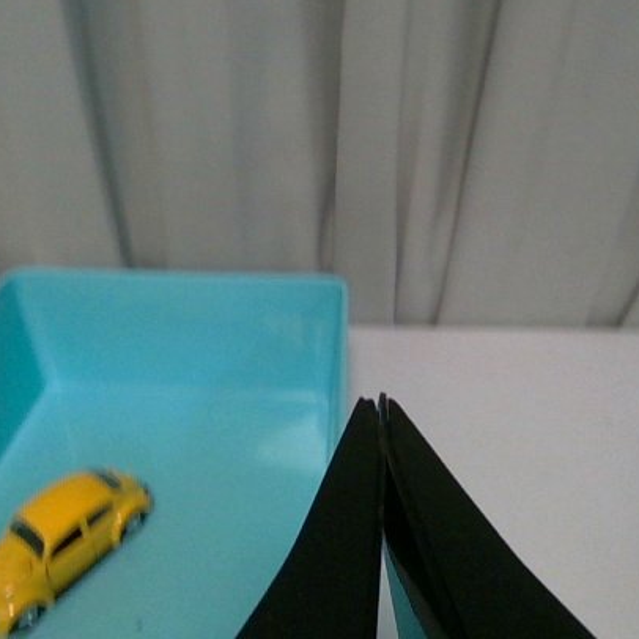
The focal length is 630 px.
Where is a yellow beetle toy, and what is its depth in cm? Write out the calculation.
Position in the image: (54, 546)
Opposite edges: (20, 510), (80, 577)
Size in the image = sqrt((80 - 20)^2 + (577 - 510)^2) = 90 px
True size ≈ 4.8 cm
Depth = focal length * true size / size in the image = 630 * 4.8 / 90 = 33.6 cm
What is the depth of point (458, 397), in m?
0.482
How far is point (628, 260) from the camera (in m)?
0.515
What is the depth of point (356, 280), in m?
0.520
